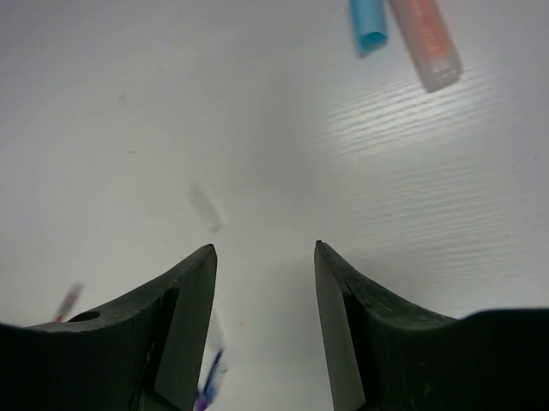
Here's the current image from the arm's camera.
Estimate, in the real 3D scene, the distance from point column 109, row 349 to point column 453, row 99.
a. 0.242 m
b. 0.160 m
a
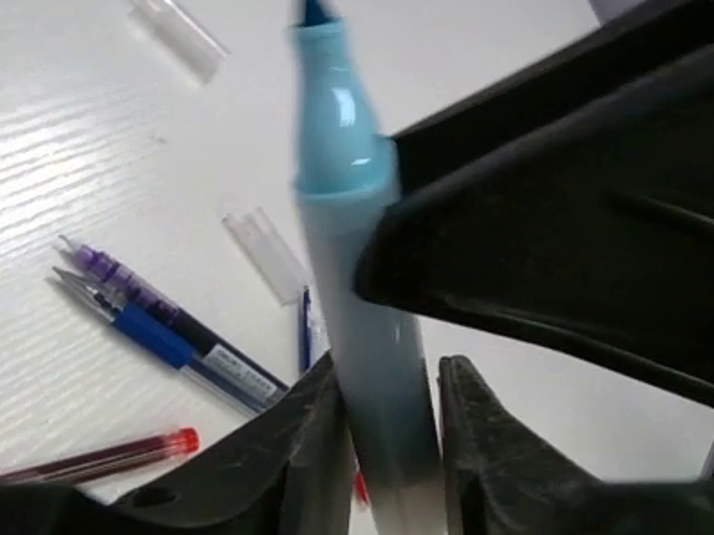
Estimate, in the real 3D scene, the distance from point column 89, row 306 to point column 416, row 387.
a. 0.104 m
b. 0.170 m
b
